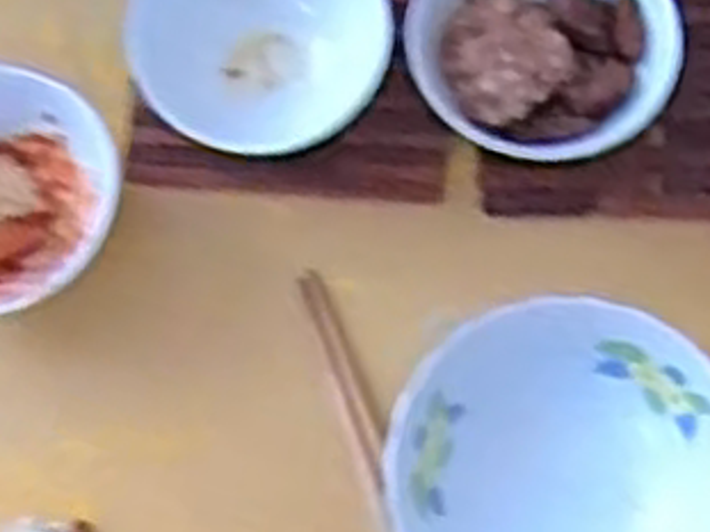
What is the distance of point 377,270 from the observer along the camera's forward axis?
2.284ft

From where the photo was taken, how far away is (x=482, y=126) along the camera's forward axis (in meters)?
0.66

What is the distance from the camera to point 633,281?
69.4 cm

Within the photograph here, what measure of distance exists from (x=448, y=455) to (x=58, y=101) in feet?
0.76

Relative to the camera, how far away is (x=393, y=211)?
703 mm

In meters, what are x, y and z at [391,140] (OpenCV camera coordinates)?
(0.017, -0.058, 0.711)

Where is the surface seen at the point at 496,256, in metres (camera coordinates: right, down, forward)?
(0.064, -0.004, 0.698)

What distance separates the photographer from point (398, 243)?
699 mm

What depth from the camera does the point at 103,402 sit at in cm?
68.0

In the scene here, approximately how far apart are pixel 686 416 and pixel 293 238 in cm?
18.7

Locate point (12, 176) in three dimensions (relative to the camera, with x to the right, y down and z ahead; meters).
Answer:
(-0.154, -0.040, 0.685)

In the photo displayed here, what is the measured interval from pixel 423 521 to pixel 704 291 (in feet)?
0.54

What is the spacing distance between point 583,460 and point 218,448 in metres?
0.16

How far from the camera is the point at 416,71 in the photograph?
0.65 meters

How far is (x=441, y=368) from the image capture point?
0.64m

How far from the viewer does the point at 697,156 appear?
2.305ft

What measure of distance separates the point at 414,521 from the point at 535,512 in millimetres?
51

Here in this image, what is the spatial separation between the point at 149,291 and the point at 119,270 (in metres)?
0.02
